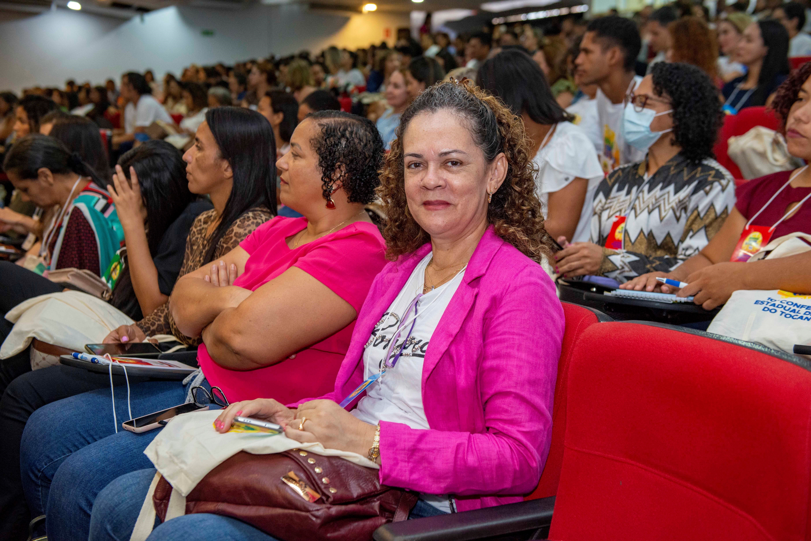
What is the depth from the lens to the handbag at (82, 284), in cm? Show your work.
Edges: (47, 271), (109, 291)
True size across the line of sight ≈ 19.3 cm
Size in the image = √((109 - 47)² + (291 - 271)²) = 65 px
Focal length ≈ 1010 px
Distance = focal length × true size / size in the image = 1010 × 19.3 / 65 = 299.9 cm
